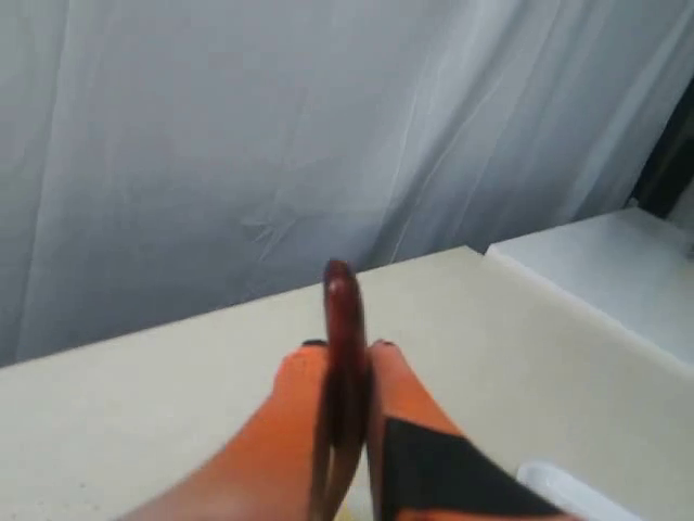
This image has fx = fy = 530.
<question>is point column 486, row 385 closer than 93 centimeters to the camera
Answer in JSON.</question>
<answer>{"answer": true}</answer>
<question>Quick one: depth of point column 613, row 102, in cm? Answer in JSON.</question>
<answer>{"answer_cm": 138.5}</answer>
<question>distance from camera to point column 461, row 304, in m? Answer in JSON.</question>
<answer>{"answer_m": 0.653}</answer>
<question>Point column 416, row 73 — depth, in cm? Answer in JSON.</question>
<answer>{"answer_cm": 70.3}</answer>
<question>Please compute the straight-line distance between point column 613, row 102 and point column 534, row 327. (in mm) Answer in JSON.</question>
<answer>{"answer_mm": 960}</answer>
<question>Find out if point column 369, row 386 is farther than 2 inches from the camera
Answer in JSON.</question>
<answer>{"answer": true}</answer>
